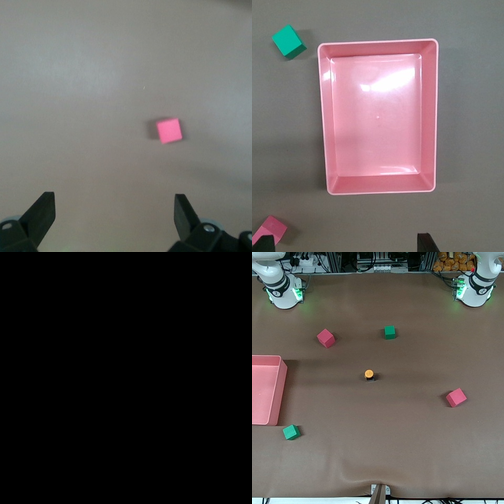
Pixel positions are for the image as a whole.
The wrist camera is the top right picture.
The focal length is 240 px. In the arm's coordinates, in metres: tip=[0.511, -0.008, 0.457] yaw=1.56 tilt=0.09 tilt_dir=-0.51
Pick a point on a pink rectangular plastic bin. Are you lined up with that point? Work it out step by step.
Pink rectangular plastic bin: pixel (377, 186)
Spot straight below the gripper: (363, 138)
Offset right in the image ≈ 0.032 m
Offset up in the image ≈ -0.105 m
Image right, in the arm's axes = (cos(yaw), sin(yaw)) = (cos(1.56), sin(1.56)) = (0.011, 1.000)
Image up, in the arm's axes = (-sin(yaw), cos(yaw)) = (-1.000, 0.011)
Move = offset right × image right + offset up × image up = 0.032 × (0.011, 1.000) + (-0.105) × (-1.000, 0.011) = (0.105, 0.031) m
New position = tip + move = (0.511, -0.008) + (0.105, 0.031) = (0.616, 0.023) m
Length of the move = √(0.105² + 0.031²) = 0.109 m
Lined up (within 0.02 m)? 0.109 ≥ 0.02, so no
